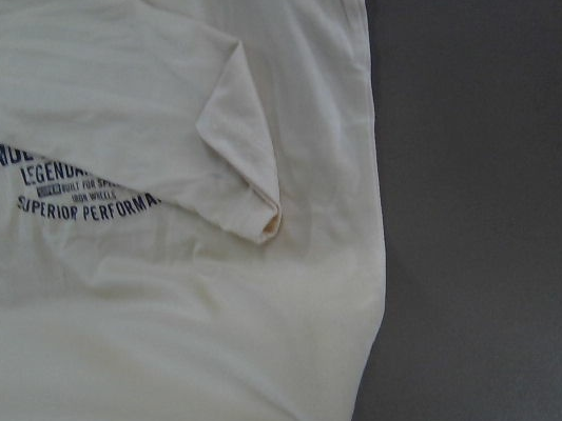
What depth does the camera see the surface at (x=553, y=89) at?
Estimated at 237mm.
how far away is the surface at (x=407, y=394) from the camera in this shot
I'd estimate 291mm.
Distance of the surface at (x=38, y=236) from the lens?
316mm or so.
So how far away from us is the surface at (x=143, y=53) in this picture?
301mm, roughly.
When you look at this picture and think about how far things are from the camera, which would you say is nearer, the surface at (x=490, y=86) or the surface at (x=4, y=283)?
The surface at (x=490, y=86).
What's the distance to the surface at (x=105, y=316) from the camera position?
That's 294mm.
